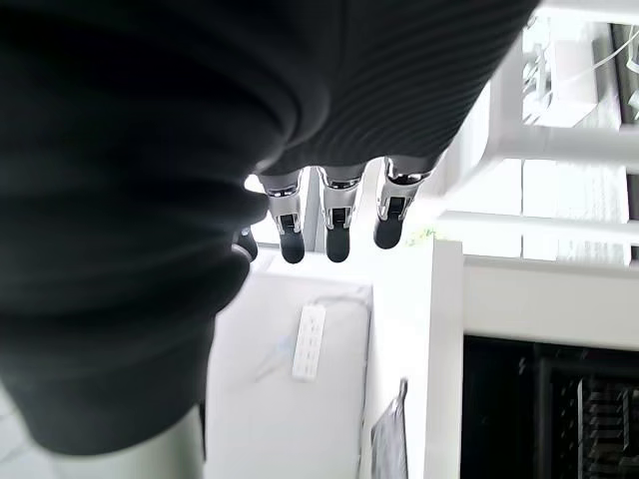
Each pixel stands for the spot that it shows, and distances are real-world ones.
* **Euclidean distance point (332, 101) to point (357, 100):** 0.6 centimetres.
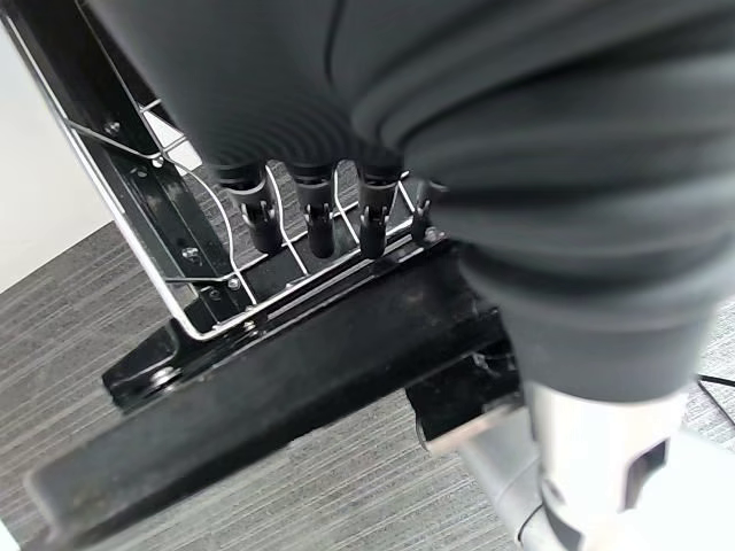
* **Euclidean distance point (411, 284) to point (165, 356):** 11.5 centimetres.
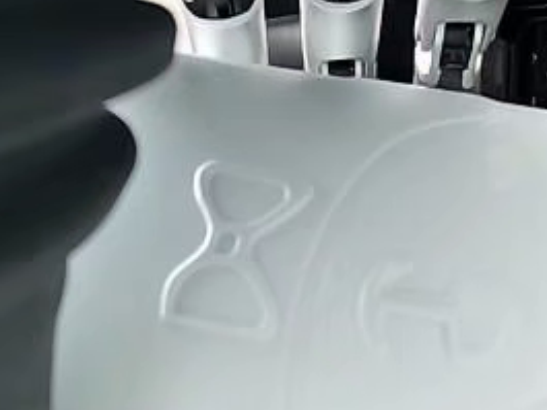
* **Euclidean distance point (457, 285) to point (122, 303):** 4.6 centimetres.
